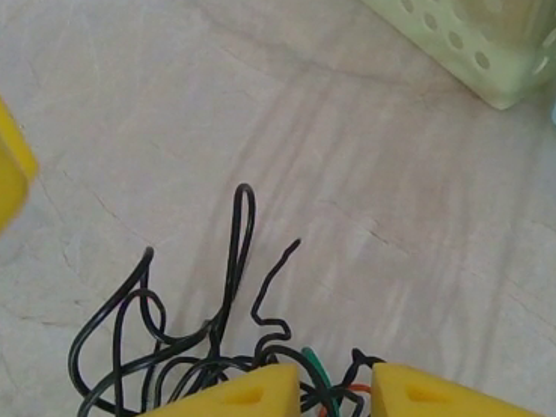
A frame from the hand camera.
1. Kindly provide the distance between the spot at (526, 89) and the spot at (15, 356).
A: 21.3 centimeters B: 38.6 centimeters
A: 21.3 centimeters
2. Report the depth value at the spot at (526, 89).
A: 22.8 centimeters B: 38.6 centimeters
A: 22.8 centimeters
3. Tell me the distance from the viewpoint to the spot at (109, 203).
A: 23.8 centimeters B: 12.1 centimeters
A: 23.8 centimeters
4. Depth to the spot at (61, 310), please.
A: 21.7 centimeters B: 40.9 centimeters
A: 21.7 centimeters
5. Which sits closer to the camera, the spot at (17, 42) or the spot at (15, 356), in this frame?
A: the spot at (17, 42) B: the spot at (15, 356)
B: the spot at (15, 356)
